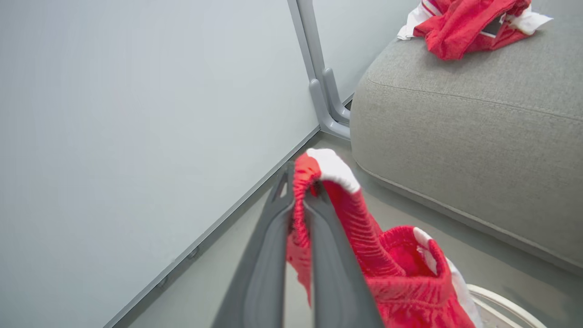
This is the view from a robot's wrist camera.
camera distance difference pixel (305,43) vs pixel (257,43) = 0.092 m
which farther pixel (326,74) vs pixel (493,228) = pixel (326,74)
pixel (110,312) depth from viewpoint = 0.531 m
